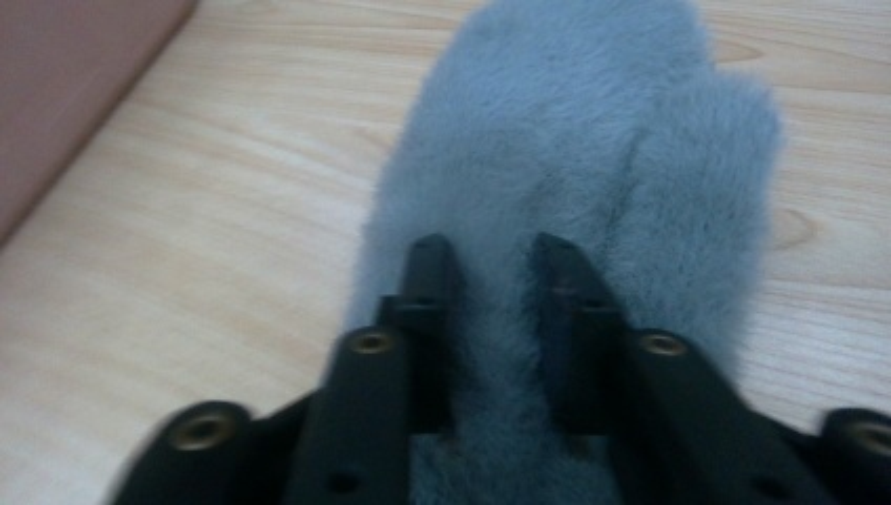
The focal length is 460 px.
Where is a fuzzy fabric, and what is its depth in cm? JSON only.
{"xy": [583, 137], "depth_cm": 12.8}
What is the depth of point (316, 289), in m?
0.14
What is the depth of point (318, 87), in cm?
17.7
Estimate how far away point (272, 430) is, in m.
0.06
